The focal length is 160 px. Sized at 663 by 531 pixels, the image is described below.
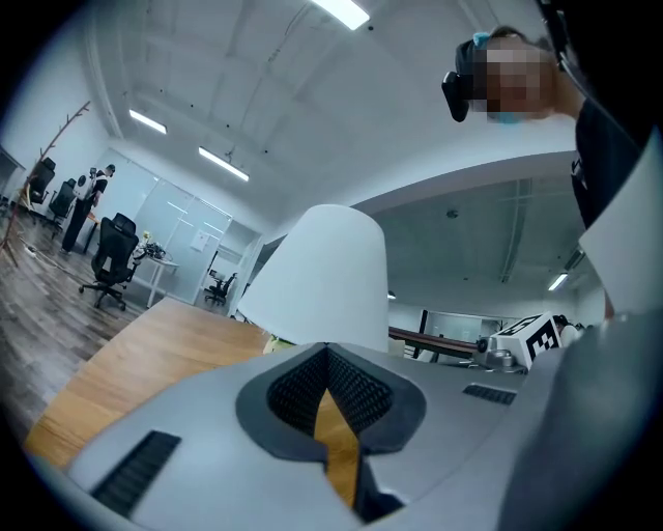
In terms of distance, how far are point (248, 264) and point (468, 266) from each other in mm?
5830

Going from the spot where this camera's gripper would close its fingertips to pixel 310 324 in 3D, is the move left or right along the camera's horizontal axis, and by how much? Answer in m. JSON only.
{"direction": "left", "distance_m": 0.024}

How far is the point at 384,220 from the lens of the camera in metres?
2.98

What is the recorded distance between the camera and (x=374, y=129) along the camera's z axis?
6.231ft

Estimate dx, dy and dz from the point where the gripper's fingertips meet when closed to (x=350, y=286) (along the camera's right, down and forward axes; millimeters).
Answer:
(11, -34, 32)

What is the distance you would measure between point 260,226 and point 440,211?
4.52m

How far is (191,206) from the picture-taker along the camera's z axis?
297.5 cm

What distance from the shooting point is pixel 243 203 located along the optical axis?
3960 mm

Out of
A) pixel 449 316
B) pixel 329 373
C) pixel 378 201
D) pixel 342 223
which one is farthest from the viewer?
pixel 449 316

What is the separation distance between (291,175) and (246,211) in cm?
181.3

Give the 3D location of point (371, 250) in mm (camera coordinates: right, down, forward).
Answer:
(47, -17, 173)

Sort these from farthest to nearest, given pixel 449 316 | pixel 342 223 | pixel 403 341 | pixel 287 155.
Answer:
pixel 449 316 > pixel 287 155 > pixel 403 341 > pixel 342 223

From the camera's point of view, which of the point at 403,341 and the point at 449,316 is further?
the point at 449,316

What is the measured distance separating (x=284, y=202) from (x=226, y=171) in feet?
5.67

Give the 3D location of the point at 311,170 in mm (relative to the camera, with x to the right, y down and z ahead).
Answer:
(-394, -1969, 2935)

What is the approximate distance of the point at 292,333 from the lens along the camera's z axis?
0.375ft

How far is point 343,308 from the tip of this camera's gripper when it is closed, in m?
0.03

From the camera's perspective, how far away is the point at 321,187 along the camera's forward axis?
118.46 inches

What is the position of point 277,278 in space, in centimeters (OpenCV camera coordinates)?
(-5.0, 1.2, 14.1)

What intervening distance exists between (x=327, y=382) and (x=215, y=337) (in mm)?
573

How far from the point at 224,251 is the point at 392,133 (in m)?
5.32

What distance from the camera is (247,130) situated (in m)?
2.26

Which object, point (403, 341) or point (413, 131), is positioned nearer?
point (403, 341)

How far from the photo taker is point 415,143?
63.44 inches

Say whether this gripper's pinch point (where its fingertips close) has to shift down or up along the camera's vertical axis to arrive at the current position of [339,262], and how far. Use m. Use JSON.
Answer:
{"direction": "up", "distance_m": 0.056}

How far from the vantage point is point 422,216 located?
255.2 centimetres

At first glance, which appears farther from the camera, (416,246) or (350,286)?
(416,246)
